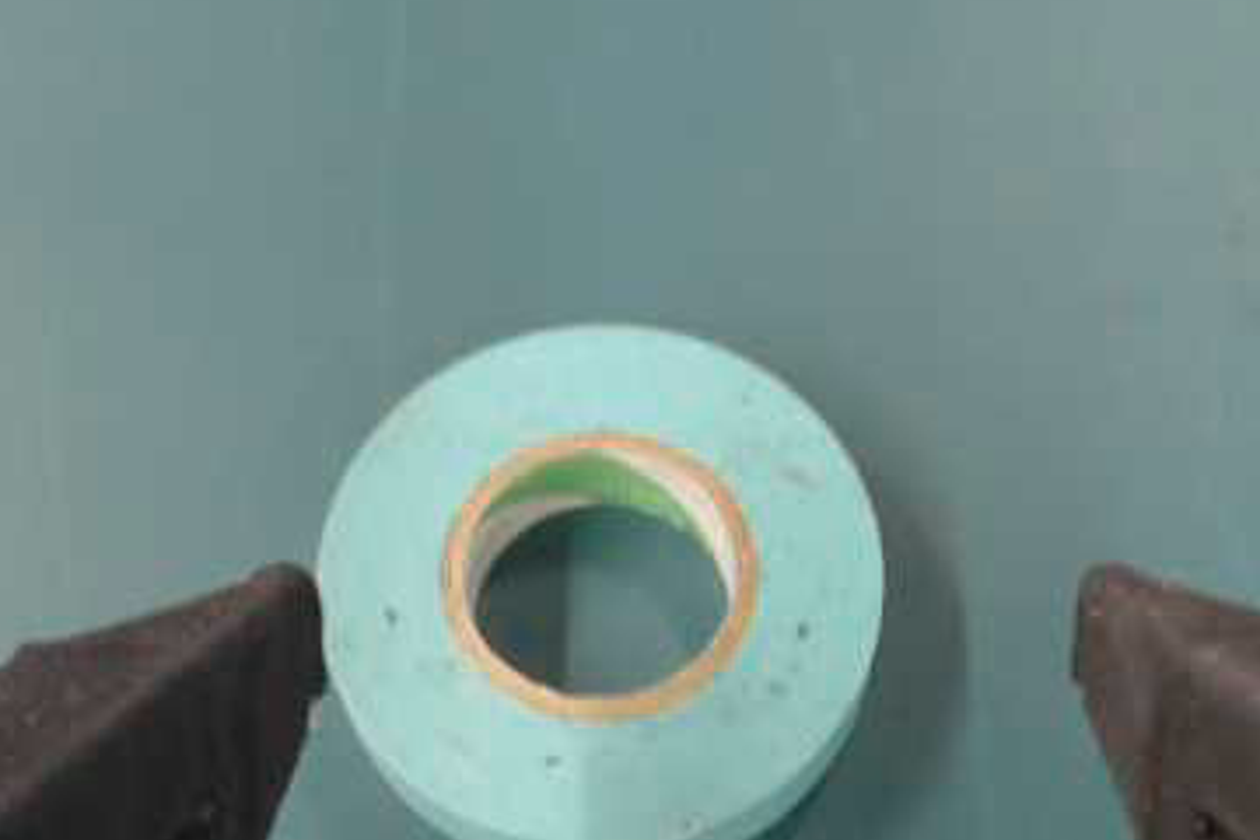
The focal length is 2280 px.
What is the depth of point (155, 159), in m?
0.246
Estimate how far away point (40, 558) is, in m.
0.227
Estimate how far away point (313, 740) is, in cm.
21.9
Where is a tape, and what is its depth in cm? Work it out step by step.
Position in the image: (624, 785)
Opposite edges: (328, 526), (864, 674)
Size in pixels = sqrt((864 - 328)^2 + (674 - 526)^2) = 556 px
True size: about 5.3 cm
Depth = focal length * true size / size in pixels = 2280 * 5.3 / 556 = 21.7 cm
